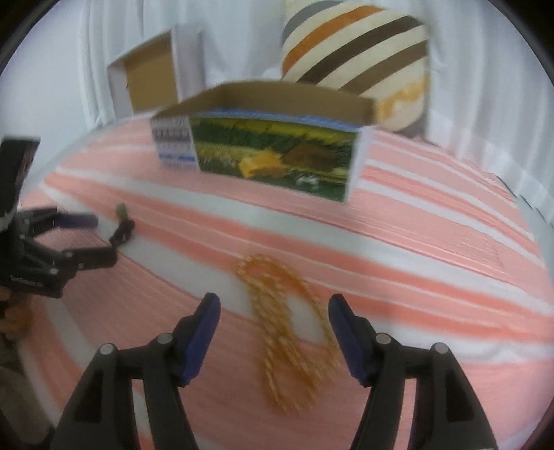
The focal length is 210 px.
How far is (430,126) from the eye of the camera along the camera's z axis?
36.9 centimetres

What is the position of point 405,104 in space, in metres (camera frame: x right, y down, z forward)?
(0.308, -0.314, 0.348)

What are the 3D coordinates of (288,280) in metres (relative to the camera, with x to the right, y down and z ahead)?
(0.011, 0.030, 0.152)

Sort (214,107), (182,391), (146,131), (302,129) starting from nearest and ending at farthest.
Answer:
(182,391) < (302,129) < (214,107) < (146,131)

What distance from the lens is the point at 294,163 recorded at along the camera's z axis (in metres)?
0.200

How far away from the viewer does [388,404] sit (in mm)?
41

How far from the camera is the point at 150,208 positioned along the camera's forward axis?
8.27 inches

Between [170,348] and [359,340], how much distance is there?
75 mm

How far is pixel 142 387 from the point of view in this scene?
9.1 centimetres

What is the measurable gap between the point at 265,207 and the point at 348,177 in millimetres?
86

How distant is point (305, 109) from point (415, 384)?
0.395 meters

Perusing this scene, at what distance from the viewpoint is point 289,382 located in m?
0.103

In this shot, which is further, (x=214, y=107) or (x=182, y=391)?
(x=214, y=107)

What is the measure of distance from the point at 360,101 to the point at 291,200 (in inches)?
8.98

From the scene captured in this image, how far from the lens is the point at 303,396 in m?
0.096

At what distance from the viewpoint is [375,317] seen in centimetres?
12.9

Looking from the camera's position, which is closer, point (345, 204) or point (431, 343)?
point (431, 343)

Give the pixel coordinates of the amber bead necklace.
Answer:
(284, 332)
